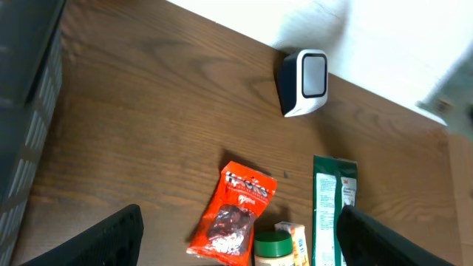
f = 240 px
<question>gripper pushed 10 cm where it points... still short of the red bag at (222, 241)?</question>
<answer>Yes</answer>
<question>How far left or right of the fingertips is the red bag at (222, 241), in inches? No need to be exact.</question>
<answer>Left by 1 in</answer>
